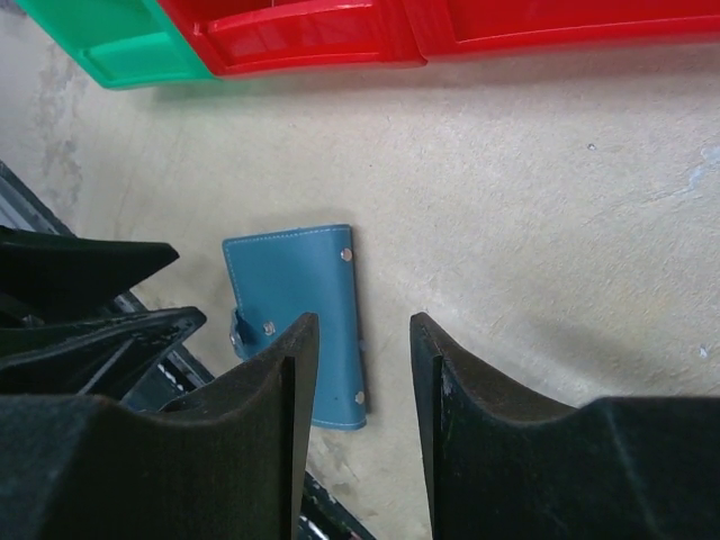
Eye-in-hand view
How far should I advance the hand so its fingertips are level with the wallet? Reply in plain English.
Estimated 2.5in.
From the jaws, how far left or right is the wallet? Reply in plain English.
From here, 1.6in left.
